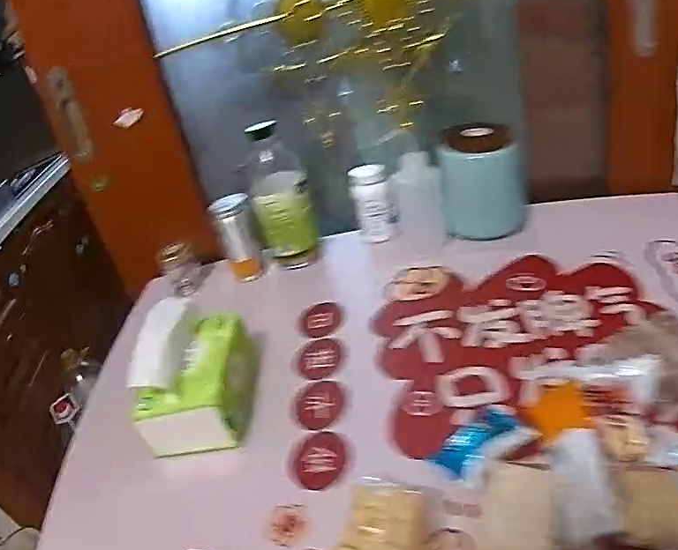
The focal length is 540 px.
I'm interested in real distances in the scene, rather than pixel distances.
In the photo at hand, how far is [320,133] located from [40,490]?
4.105 feet

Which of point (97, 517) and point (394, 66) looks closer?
point (97, 517)

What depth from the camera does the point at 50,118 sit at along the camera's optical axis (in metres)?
0.733

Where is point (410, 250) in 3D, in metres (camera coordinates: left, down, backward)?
(-0.092, -0.033, -0.713)

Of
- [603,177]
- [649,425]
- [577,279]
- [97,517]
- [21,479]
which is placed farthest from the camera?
[21,479]

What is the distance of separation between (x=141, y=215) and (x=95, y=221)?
9.3 cm

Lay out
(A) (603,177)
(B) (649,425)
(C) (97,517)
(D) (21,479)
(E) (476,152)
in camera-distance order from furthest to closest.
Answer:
(D) (21,479) > (A) (603,177) > (E) (476,152) > (C) (97,517) > (B) (649,425)

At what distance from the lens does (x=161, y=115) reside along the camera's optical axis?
0.712m

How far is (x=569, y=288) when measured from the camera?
22.81 inches

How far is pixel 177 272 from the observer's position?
0.755 metres

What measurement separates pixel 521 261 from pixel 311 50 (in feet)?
1.294

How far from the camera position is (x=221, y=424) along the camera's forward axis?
0.474 metres

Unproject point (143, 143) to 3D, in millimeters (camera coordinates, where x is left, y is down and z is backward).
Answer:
(282, -200, -737)

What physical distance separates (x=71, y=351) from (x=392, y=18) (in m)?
1.497

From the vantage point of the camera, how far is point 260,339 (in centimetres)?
62.7

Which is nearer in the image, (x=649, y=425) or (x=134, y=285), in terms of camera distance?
(x=649, y=425)

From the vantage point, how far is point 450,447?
1.351 feet

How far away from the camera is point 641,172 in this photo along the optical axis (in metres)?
0.743

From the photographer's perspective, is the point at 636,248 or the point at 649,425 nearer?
the point at 649,425

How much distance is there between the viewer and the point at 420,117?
0.741 m

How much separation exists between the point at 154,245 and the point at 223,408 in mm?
432

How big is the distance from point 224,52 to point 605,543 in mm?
716

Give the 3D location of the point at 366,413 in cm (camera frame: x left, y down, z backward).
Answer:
(-2.5, 12.8, -49.0)
